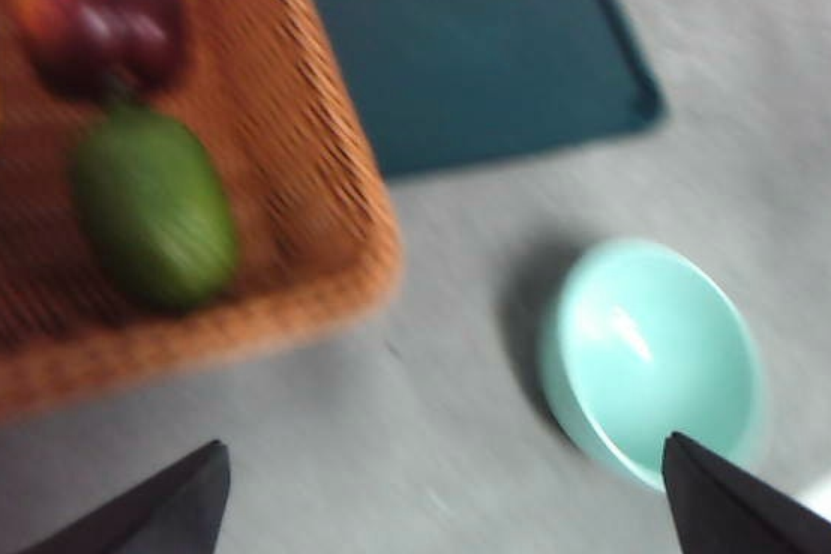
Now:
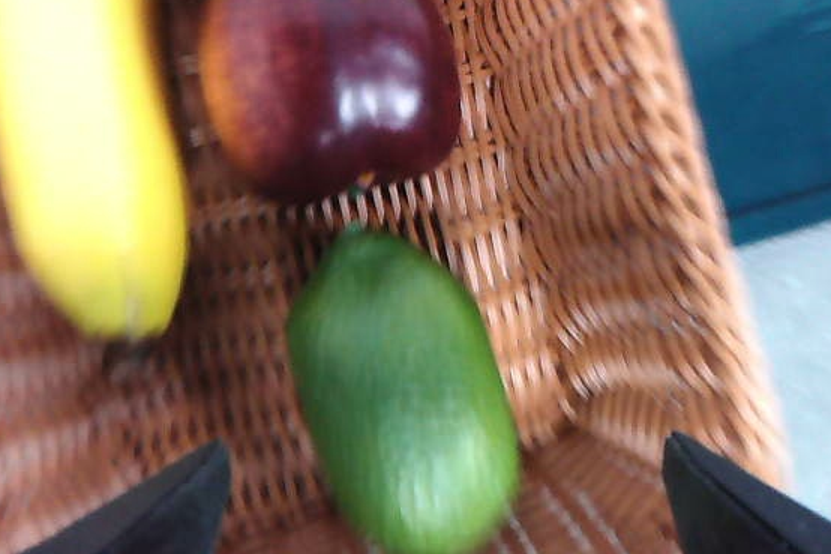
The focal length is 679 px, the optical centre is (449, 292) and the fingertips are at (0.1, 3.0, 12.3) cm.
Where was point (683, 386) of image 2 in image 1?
[340, 203]
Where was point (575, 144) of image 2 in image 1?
[272, 84]
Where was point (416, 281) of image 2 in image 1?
[163, 125]
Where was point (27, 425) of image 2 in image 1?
out of view
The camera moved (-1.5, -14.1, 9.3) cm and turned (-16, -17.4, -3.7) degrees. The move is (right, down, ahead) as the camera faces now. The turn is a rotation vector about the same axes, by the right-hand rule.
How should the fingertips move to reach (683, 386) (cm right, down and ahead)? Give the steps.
Same point in image 1: (340, 203)
Lens distortion: small
With the camera's turn undone = (340, 203) rotated by (16, 17.4, 3.7) degrees = (562, -5)
Shift in y = -5 - 386 = -391 px
Pixels from centre = -5 - 292 = -297 px
Depth = (focal length · move down - pixels from centre · move ahead) / shift = (679 · (-14.1) - (-297) · 9.3) / (-391) = (-9573.9 - (-2762.1)) / (-391) = -6811.8 / (-391) = 17.4 cm
Right of the camera = (x - centre x) · depth / focal length = (683 - 449) · 17.4 / 679 = 6.0 cm
Down from the camera = (y - centre y) · depth / focal length = (386 - 292) · 17.4 / 679 = 2.4 cm
From the fingertips = (right, down, depth) - fingertips = (6.0, 2.4, 17.4) - (0.1, 3.0, 12.3) = (5.9, -0.6, 5.1) cm
Is that point where the fingertips would close? no
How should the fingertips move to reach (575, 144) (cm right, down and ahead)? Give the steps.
Same point in image 1: (272, 84)
Lens distortion: small
With the camera's turn undone = (272, 84) rotated by (16, 17.4, 3.7) degrees = (495, -145)
Shift in y = -145 - 144 = -289 px
Pixels from centre = -145 - 292 = -437 px
Depth = (focal length · move down - pixels from centre · move ahead) / shift = (679 · (-14.1) - (-437) · 9.3) / (-289) = (-9573.9 - (-4064.1)) / (-289) = -5509.8 / (-289) = 19.1 cm
Right of the camera = (x - centre x) · depth / focal length = (575 - 449) · 19.1 / 679 = 3.5 cm
Down from the camera = (y - centre y) · depth / focal length = (144 - 292) · 19.1 / 679 = -4.2 cm
From the fingertips = (right, down, depth) - fingertips = (3.5, -4.2, 19.1) - (0.1, 3.0, 12.3) = (3.4, -7.2, 6.8) cm
Is that point where the fingertips would close? no
